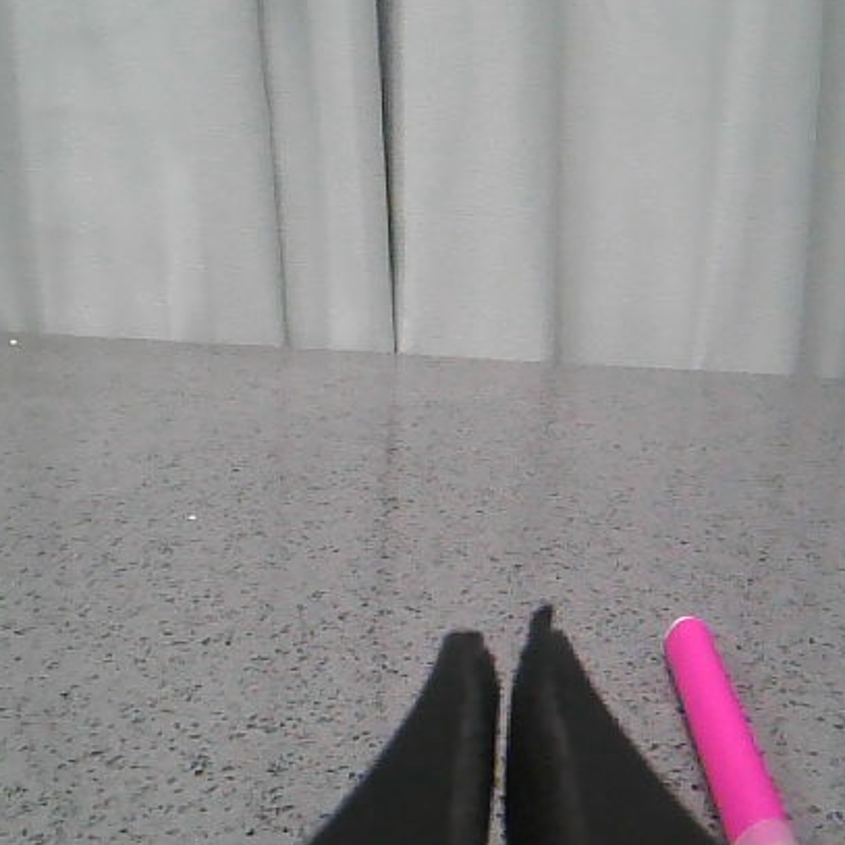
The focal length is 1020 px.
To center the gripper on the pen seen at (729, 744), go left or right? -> right
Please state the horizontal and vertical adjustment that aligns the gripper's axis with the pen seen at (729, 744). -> right 2.4 inches; down 4.1 inches
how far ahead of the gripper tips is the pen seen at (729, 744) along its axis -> about 4.8 inches
